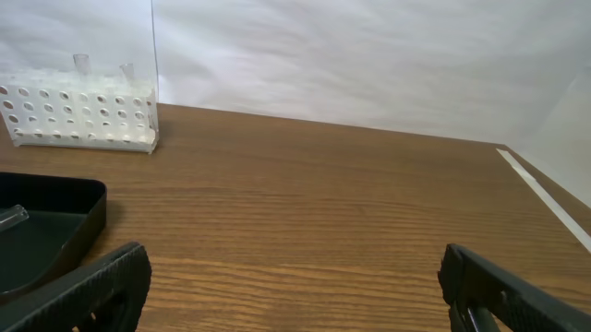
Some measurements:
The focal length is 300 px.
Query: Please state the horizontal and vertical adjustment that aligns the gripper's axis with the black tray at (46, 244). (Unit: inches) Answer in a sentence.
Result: It's 9.6 in left and 5.1 in down in the gripper's frame.
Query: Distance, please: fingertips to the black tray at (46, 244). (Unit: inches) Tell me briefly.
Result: About 12.2 in straight-line.
